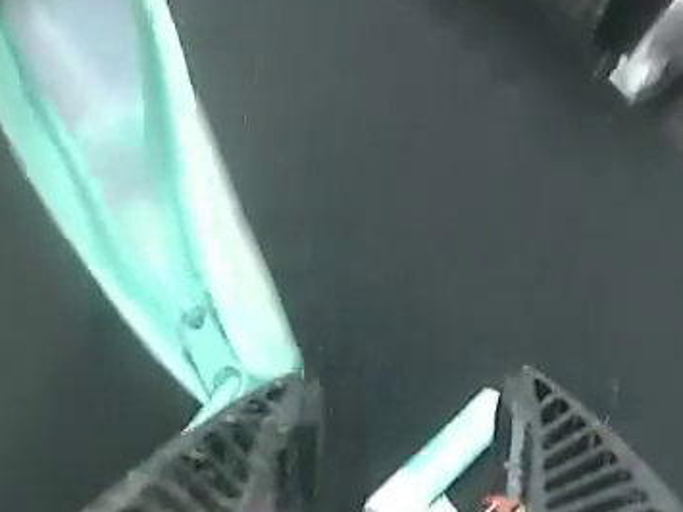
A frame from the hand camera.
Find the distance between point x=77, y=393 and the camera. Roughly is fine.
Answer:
Estimated at 14 in.
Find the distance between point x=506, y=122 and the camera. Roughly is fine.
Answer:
Estimated at 20 in.
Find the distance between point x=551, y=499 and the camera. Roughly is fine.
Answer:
Estimated at 4 in.
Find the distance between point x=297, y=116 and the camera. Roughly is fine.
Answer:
Estimated at 18 in.
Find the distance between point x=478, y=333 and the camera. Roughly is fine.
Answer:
Estimated at 17 in.
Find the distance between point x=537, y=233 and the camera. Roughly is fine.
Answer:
Estimated at 19 in.
